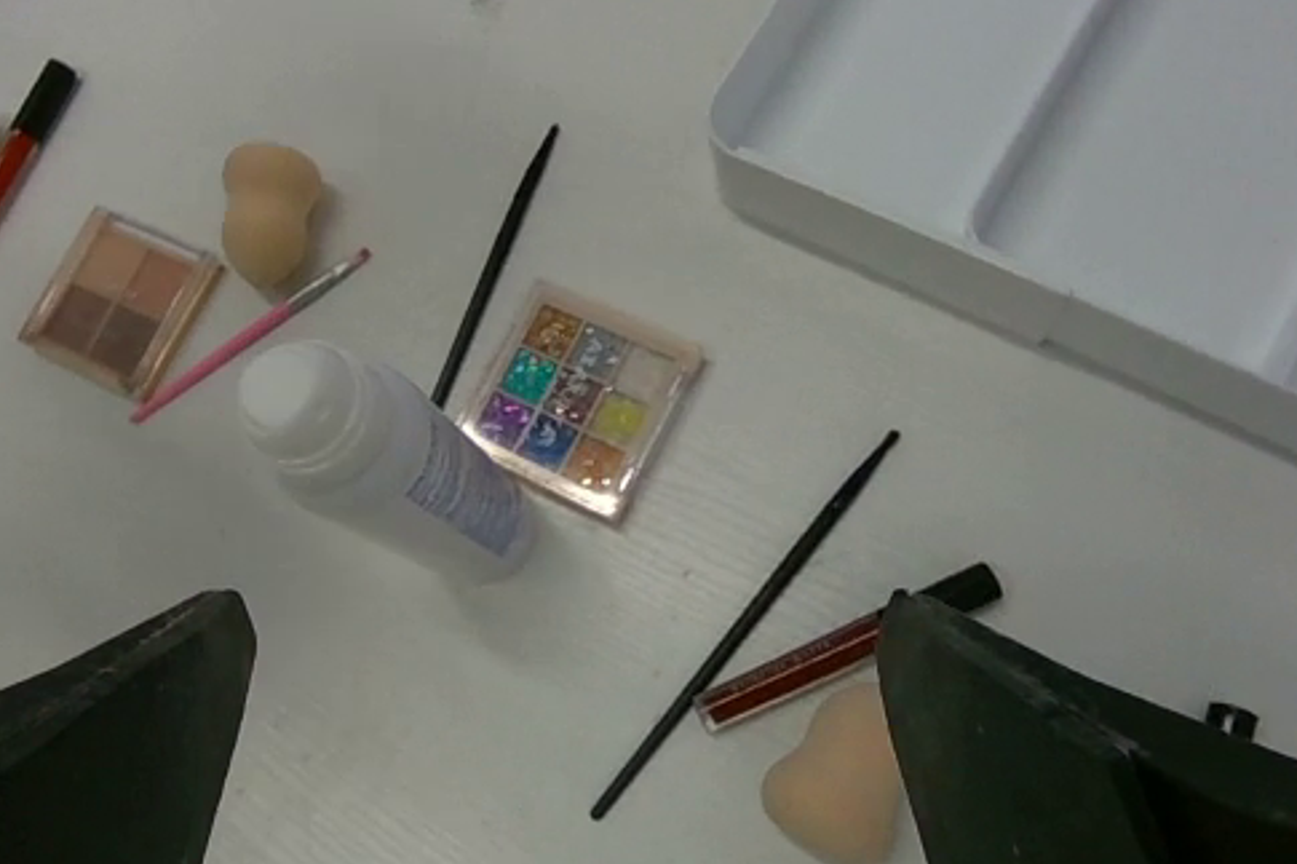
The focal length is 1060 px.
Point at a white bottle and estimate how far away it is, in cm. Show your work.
Pixel: (362, 448)
Opposite edges: (354, 527), (421, 390)
Span in pixels = sqrt((421 - 354)**2 + (527 - 390)**2) = 153 px
True span ~ 3.9 cm
Depth = focal length * true span / span in pixels = 1060 * 3.9 / 153 = 27.0 cm
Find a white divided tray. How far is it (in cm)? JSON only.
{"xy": [1081, 81], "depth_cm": 37.0}
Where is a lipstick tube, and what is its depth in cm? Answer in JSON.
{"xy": [52, 92], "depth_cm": 47.3}
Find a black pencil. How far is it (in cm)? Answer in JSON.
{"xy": [849, 493], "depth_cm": 35.2}
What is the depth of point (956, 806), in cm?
11.8
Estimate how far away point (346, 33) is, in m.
0.45
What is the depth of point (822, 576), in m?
0.35
